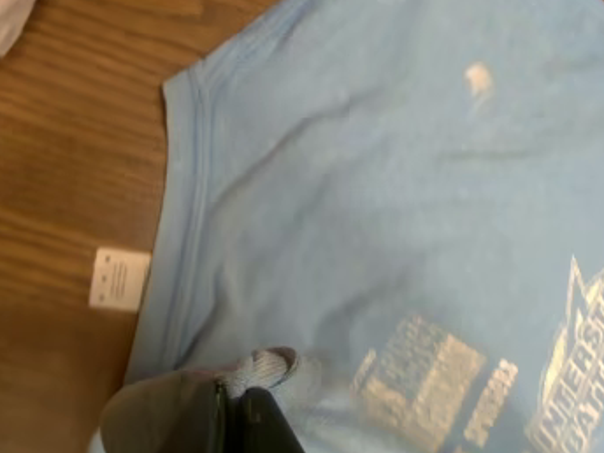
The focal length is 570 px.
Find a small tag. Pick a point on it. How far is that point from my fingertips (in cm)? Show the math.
Where the fingertips would meet: at (234, 411), depth ≈ 9.5 cm
Small tag: at (122, 267), depth ≈ 26.0 cm
Forward = object depth - fingertip depth = 26.0 - 9.5 = 16.5 cm
Right of the fingertips ≈ -5.3 cm
Down from the fingertips ≈ -0.7 cm
Distance = √(forward² + right² + down²) = √(16.5² + (-5.3)² + (-0.7)²) = 17.3 cm
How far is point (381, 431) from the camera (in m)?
0.270
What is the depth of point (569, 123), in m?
0.302
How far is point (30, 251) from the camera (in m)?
0.254
